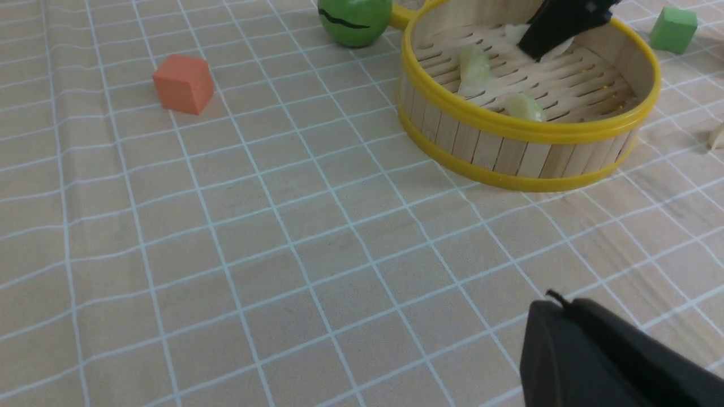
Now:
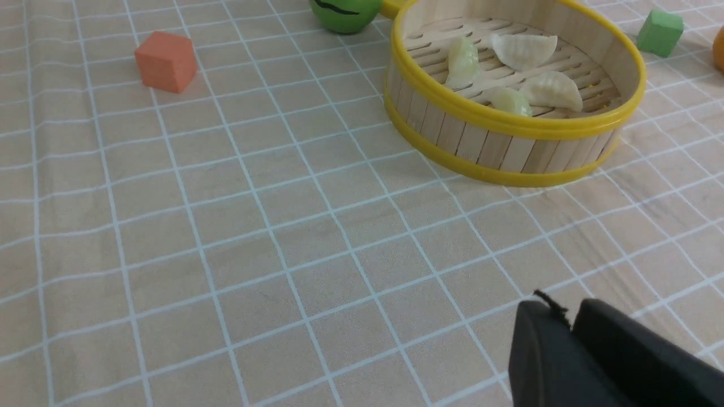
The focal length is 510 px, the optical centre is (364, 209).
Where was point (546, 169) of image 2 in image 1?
[563, 173]
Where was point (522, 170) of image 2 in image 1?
[540, 176]
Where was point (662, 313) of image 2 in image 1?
[691, 315]
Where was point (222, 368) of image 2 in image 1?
[251, 384]
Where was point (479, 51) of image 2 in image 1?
[491, 57]
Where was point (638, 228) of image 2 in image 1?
[660, 229]
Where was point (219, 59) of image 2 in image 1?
[235, 79]
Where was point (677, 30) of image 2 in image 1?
[691, 26]
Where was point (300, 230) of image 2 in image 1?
[321, 245]
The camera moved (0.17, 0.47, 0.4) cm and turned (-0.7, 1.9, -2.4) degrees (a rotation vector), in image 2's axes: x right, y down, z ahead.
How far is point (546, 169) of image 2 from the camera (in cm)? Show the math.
Same point in image 1: (563, 173)
Lens distortion: small
Without the rotation = (563, 173) rotated by (0.7, -1.9, 2.4) degrees = (545, 175)
Shift in y = 175 − 169 = 6 px, too small to triangulate
Estimated depth ≈ 40.6 cm
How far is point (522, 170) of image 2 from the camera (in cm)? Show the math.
Same point in image 1: (540, 176)
Lens distortion: small
Without the rotation = (540, 176) rotated by (0.7, -1.9, 2.4) degrees = (523, 177)
Shift in y = 177 − 170 = 7 px, too small to triangulate
Estimated depth ≈ 40.6 cm
